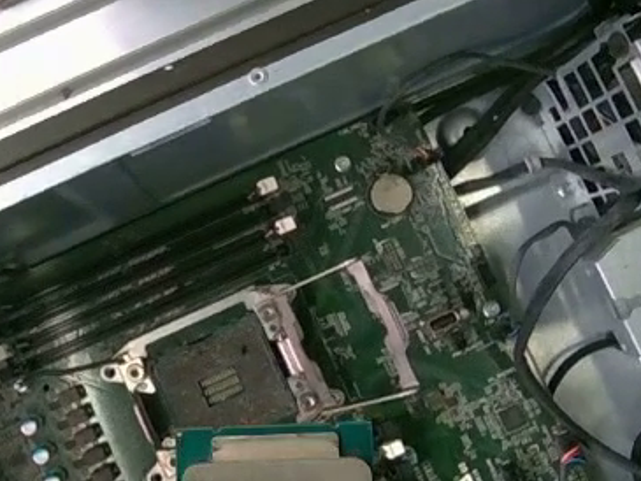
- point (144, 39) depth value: 36 cm
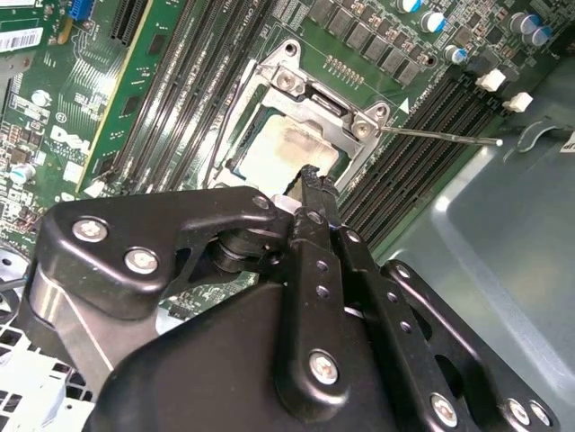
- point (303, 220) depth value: 12 cm
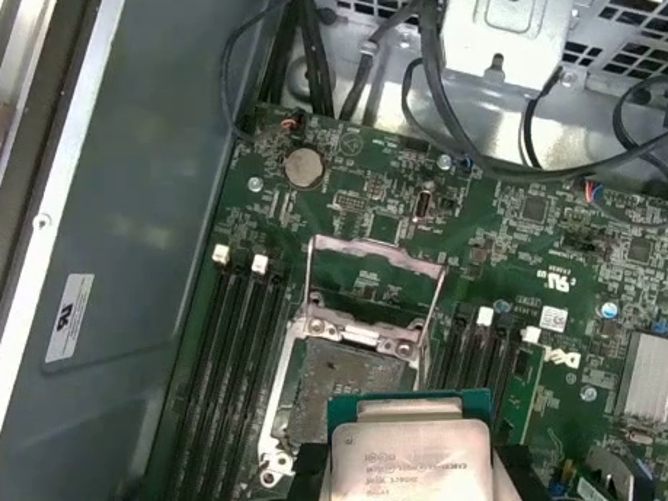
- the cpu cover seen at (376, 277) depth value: 30 cm
